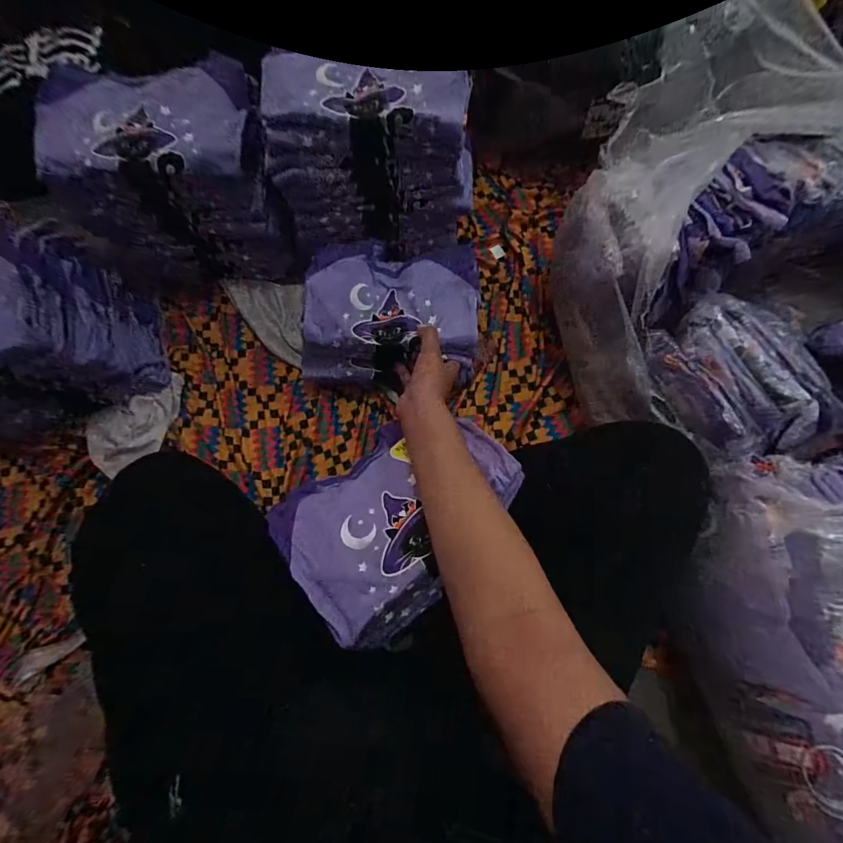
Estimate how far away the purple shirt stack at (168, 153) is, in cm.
57.8
